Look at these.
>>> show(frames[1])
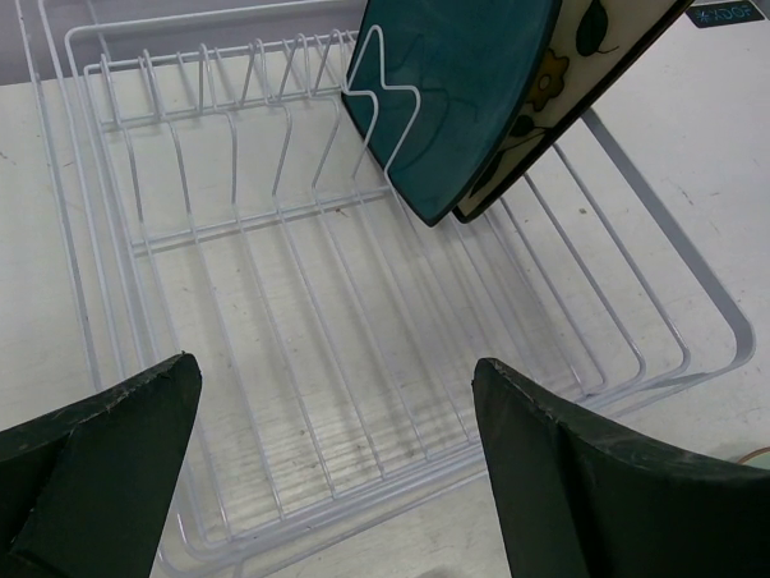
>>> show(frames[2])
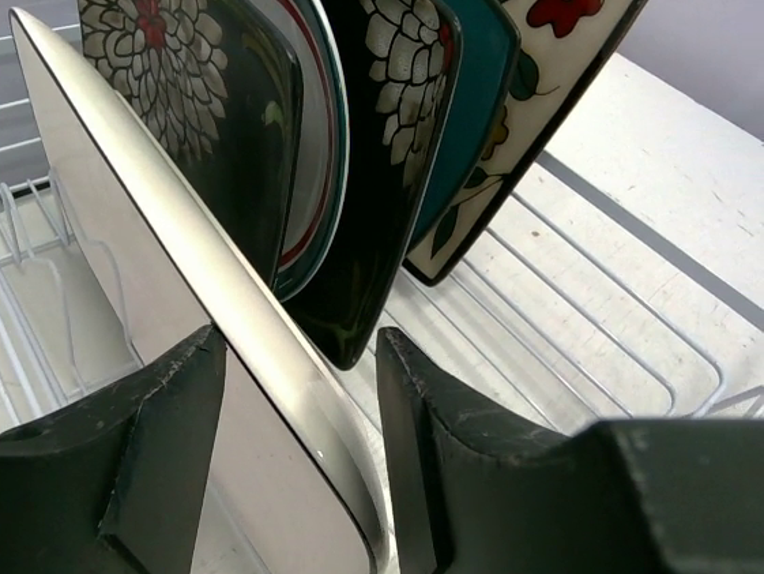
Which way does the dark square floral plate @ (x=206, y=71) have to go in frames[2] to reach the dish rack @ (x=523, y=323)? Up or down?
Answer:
Down.
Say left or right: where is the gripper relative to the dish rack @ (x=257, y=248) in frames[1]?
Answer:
Right.
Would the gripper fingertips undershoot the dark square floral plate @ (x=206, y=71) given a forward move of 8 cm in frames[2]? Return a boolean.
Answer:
True
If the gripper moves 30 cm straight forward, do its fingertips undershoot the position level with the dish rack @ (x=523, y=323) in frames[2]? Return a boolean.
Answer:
False
